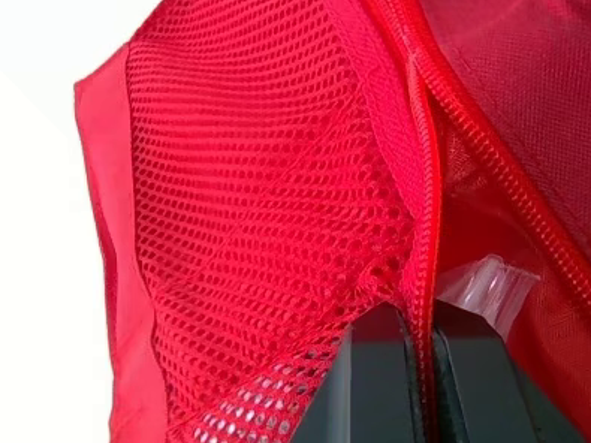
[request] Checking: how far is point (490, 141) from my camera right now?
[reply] Roughly 96 mm
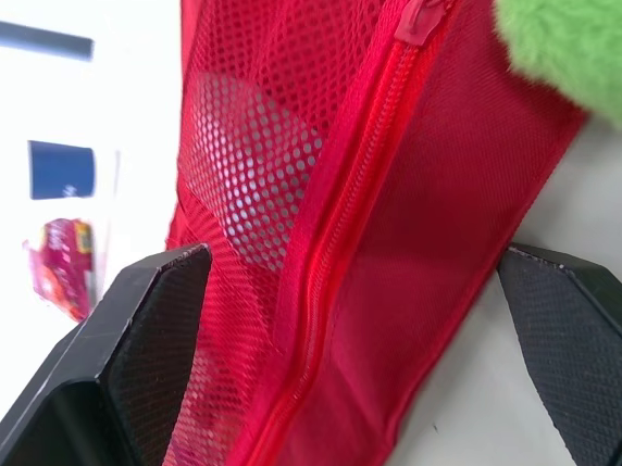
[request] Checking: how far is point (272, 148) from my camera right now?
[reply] Roughly 113 mm
